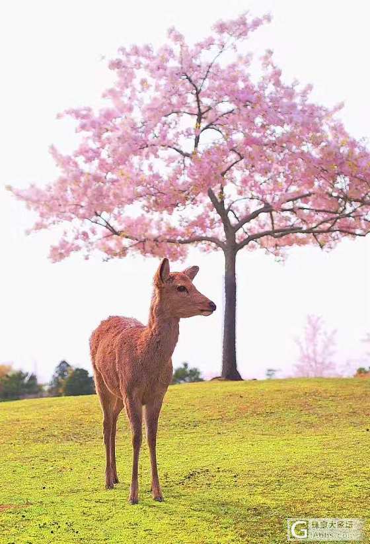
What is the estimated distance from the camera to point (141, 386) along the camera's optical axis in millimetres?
6973

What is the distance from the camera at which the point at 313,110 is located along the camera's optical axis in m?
20.4

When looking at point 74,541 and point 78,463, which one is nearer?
point 74,541

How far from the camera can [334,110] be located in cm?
2114

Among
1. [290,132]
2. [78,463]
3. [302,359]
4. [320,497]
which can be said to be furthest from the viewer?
[302,359]

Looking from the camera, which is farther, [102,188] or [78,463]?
[102,188]

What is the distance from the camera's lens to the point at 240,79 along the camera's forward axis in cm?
2064

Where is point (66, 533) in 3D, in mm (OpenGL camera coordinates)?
(-1133, -2490, -6445)

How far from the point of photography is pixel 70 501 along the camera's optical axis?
25.2 ft

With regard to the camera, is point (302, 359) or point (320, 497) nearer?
point (320, 497)

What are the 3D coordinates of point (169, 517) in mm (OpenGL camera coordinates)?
(-153, -2418, -6645)

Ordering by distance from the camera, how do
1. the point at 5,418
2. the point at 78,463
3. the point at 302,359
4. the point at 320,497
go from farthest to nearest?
the point at 302,359, the point at 5,418, the point at 78,463, the point at 320,497

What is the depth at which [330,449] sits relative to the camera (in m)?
10.5

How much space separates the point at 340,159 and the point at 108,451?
13.9 meters

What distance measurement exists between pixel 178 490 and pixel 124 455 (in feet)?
9.53

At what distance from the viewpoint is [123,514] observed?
674 centimetres

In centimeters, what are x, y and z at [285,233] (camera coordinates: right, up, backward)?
(334, 126, -2234)

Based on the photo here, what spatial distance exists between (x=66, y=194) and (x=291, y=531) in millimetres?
16349

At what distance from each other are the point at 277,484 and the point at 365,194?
13720mm

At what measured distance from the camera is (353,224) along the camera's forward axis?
72.2 ft

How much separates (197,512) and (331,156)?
14.4m

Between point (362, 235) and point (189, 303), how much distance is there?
54.1ft

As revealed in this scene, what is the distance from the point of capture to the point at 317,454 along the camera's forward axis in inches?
398
